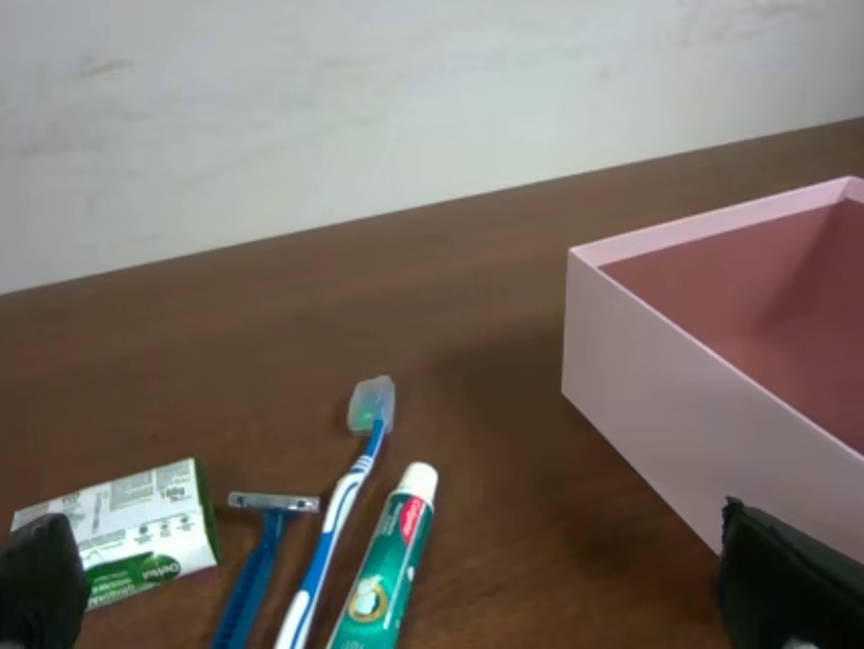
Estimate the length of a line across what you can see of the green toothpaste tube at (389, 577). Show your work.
Real size ≈ 2.1 cm
Edge pixels: (362, 566), (411, 586)
Size in the image = √((411 - 362)² + (586 - 566)²) = 53 px
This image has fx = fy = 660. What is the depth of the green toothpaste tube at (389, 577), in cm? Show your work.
Distance = focal length × real size / size in the image = 660 × 2.1 / 53 = 26.2 cm
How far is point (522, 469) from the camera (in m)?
0.34
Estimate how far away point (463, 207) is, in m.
0.64
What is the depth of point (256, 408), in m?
0.40
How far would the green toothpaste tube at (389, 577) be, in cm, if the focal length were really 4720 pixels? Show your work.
Distance = focal length × real size / size in the image = 4720 × 2.1 / 53 = 187.0 cm
